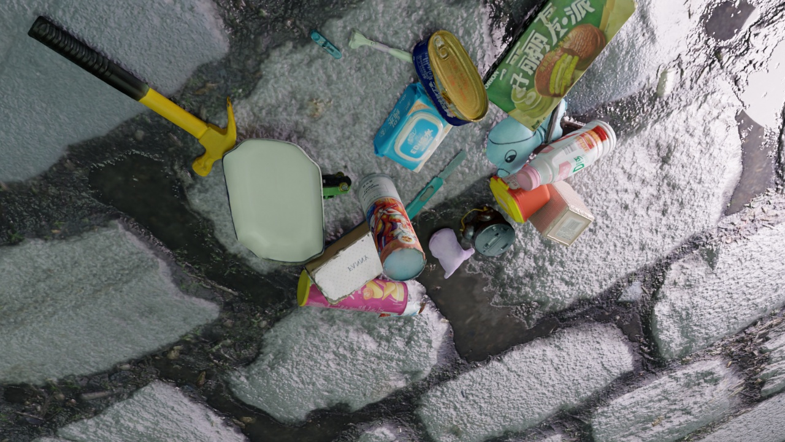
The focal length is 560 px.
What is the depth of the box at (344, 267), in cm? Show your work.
Edge pixels: (310, 281), (372, 236)
Real size parallel to the image plane ≈ 13.8 cm
Size in pixels = sqrt((372 - 310)^2 + (281 - 236)^2) = 77 px
Depth = focal length * real size / size in pixels = 560 * 13.8 / 77 = 100.4 cm
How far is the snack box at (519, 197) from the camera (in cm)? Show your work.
Edge pixels: (491, 192), (549, 192)
Real size parallel to the image plane ≈ 10.6 cm
Size in pixels = 549 - 491 = 58 px
Depth = focal length * real size / size in pixels = 560 * 10.6 / 58 = 102.3 cm
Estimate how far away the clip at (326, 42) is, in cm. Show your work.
Edge pixels: (310, 32), (341, 57)
Real size parallel to the image plane ≈ 5.9 cm
Size in pixels = sqrt((341 - 310)^2 + (57 - 32)^2) = 40 px
Depth = focal length * real size / size in pixels = 560 * 5.9 / 40 = 82.6 cm
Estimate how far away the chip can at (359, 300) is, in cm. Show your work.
Edge pixels: (297, 288), (408, 299)
Real size parallel to the image plane ≈ 21.9 cm
Size in pixels = sqrt((408 - 297)^2 + (299 - 288)^2) = 112 px
Depth = focal length * real size / size in pixels = 560 * 21.9 / 112 = 109.5 cm
